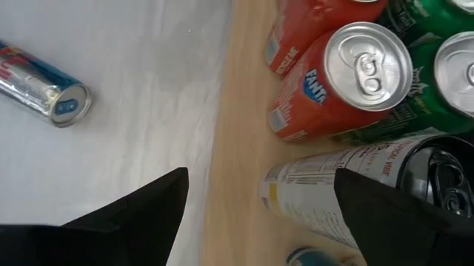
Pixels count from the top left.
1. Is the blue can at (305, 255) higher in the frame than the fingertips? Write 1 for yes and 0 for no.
0.
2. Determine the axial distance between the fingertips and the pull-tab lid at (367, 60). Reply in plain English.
Depth-wise, along the approach, the pull-tab lid at (367, 60) lies in front of the fingers by 4.9cm.
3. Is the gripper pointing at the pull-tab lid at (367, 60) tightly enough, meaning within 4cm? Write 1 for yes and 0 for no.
0
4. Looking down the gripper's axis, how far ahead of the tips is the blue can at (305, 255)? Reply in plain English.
Only counting the approach direction, the blue can at (305, 255) is forward of the fingertip plane by 6.7cm.
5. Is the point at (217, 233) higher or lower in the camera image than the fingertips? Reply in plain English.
The point at (217, 233) is lower in the camera image.
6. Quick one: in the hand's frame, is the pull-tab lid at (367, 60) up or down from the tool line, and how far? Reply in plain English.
The up/down offset of the pull-tab lid at (367, 60) from the tool axis, in the gripper's frame, is 4.9cm up.
